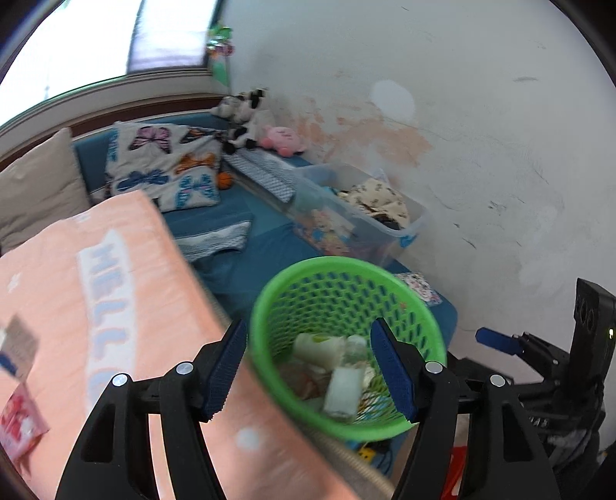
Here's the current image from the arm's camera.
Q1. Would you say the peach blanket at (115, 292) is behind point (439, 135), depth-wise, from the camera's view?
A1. Nope.

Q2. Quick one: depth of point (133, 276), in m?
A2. Approximately 0.266 meters.

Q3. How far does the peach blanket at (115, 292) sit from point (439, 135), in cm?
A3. Approximately 95.0 centimeters.

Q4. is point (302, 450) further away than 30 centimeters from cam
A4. Nope.

